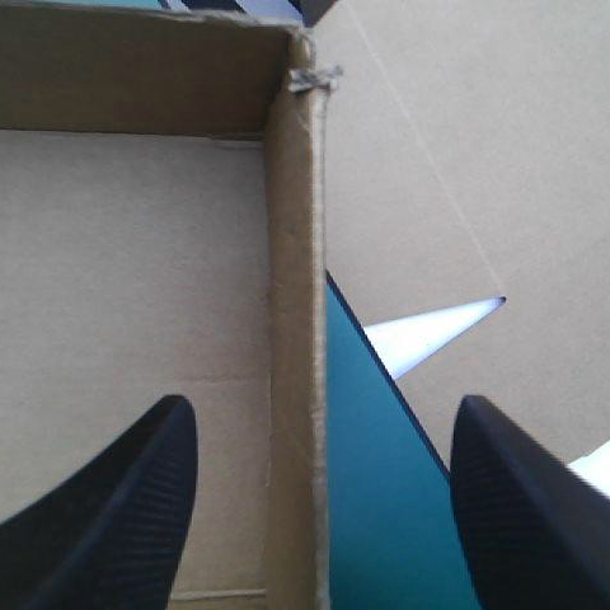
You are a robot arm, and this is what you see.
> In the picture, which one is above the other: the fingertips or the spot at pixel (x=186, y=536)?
the fingertips
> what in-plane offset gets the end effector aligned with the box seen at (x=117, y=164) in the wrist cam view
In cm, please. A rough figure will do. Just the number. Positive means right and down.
(-8, -3)
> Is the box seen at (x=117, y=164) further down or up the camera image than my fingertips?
up
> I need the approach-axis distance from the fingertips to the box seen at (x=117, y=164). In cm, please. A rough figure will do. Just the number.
13
